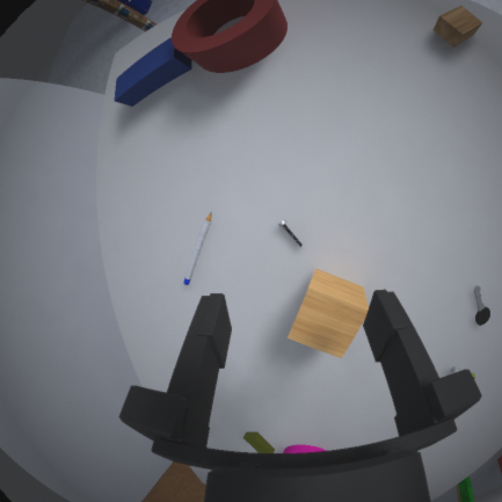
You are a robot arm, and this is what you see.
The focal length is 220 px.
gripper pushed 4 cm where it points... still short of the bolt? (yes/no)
yes
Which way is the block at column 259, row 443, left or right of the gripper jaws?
left
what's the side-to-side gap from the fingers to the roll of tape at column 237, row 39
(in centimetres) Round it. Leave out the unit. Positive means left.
5
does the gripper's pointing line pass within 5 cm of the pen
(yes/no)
no
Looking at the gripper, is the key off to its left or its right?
right
